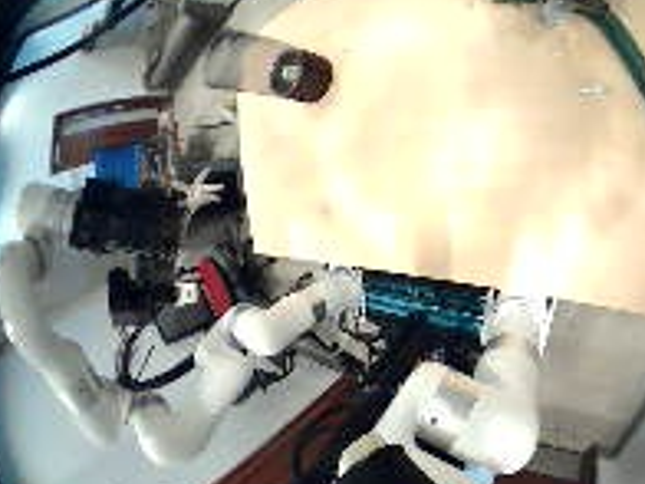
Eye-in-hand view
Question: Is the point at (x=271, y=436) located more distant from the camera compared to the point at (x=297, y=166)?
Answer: Yes

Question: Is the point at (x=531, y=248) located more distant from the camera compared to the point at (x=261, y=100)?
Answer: No

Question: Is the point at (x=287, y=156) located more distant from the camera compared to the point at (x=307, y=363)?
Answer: No

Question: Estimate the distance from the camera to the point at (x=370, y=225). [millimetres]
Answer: 550 mm

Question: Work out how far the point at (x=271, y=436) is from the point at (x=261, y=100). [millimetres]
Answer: 1905 mm

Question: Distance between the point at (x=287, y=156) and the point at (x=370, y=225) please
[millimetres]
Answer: 325 mm

